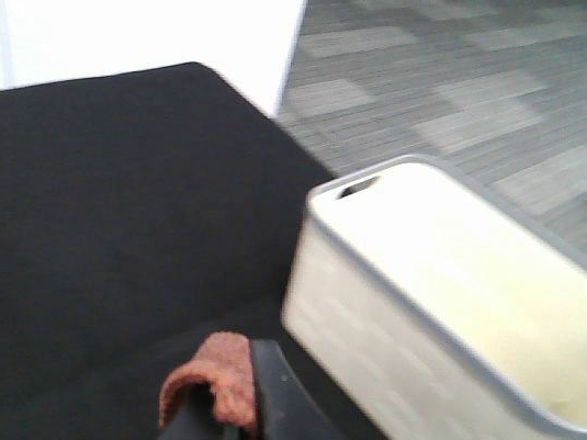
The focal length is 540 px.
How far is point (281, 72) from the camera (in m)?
1.572
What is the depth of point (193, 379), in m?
0.099
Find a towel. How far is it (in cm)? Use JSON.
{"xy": [215, 379], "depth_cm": 9.6}
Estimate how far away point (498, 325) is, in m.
0.732
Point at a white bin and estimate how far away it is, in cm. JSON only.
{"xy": [408, 329], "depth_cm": 55.7}
